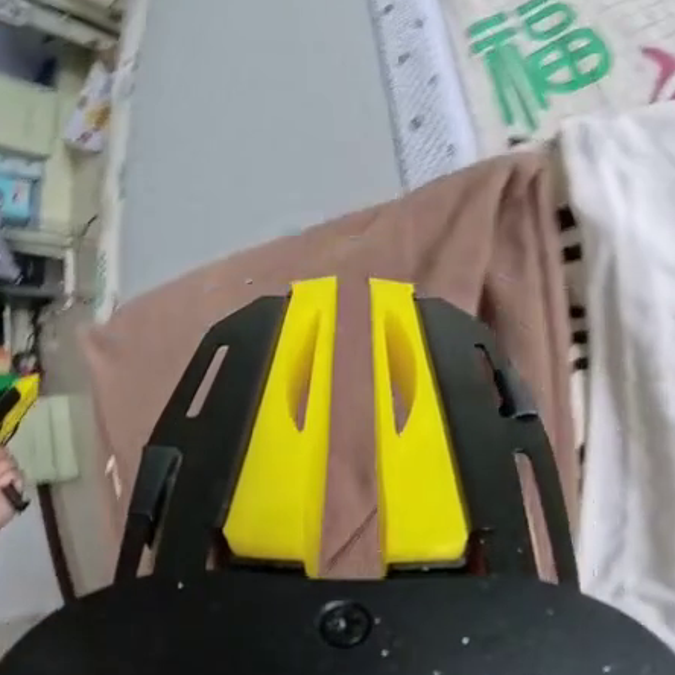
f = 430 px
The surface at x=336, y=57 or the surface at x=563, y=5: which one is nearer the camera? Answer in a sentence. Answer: The surface at x=563, y=5 is closer to the camera.
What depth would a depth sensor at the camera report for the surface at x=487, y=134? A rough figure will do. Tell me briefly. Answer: Roughly 15 in.
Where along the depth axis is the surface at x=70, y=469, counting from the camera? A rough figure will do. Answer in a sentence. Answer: I'd estimate 110 in.
